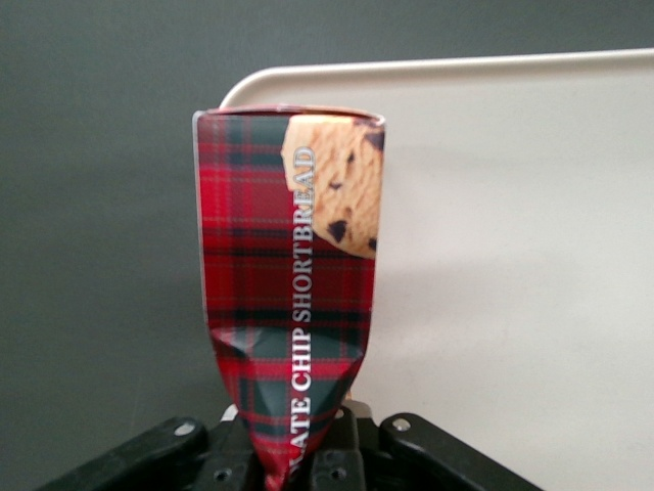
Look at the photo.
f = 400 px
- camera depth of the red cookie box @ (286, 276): 9.6 centimetres
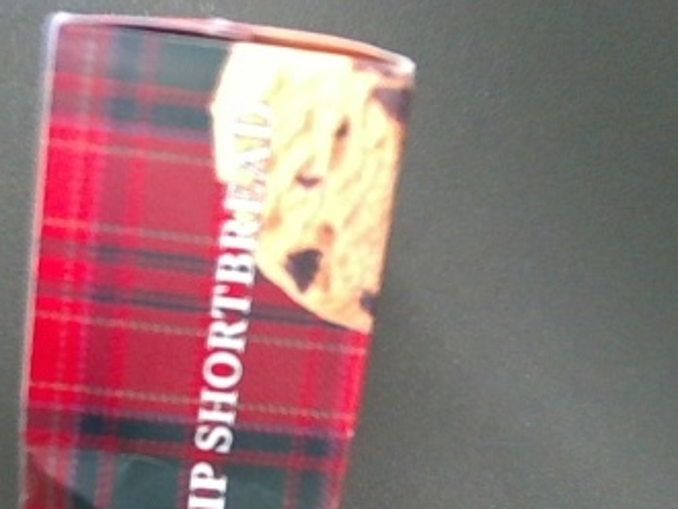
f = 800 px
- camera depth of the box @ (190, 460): 9.2 centimetres
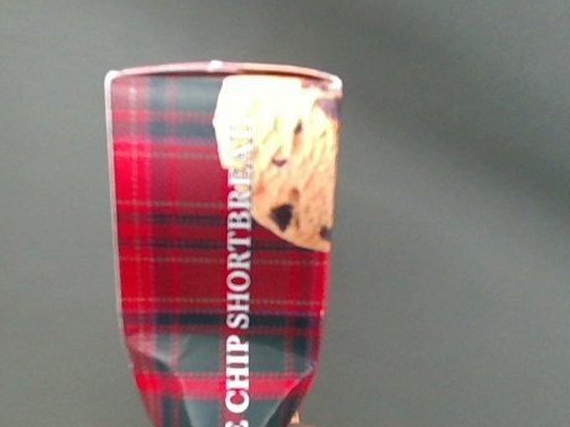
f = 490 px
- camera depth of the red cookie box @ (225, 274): 9.2 centimetres
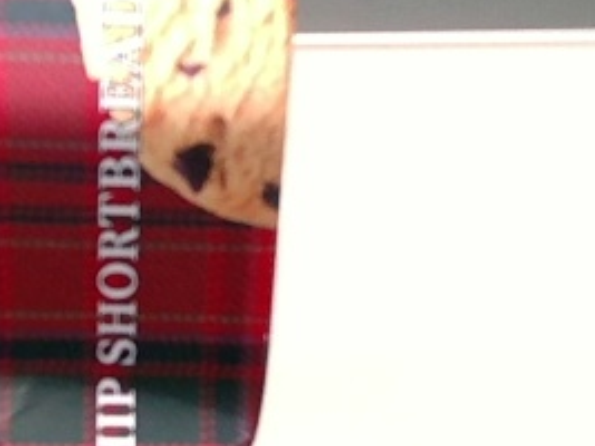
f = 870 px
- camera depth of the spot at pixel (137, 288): 9.1 centimetres
